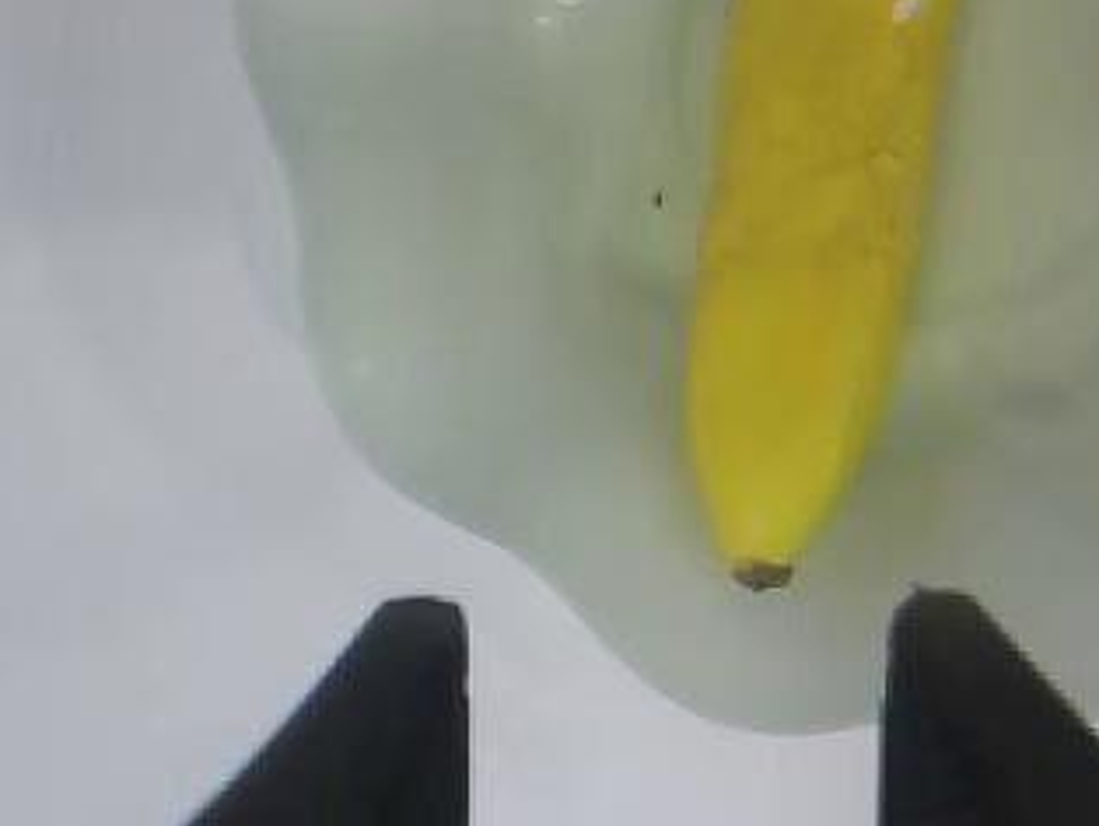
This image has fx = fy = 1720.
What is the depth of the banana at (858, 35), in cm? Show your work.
Actual span: about 3.7 cm
Edge pixels: (732, 21), (951, 47)
Span in pixels = sqrt((951 - 732)^2 + (47 - 21)^2) = 221 px
Depth = focal length * actual span / span in pixels = 1720 * 3.7 / 221 = 28.8 cm
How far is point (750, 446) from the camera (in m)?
0.28
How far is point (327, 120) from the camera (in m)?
0.28
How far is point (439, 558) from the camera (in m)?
0.33
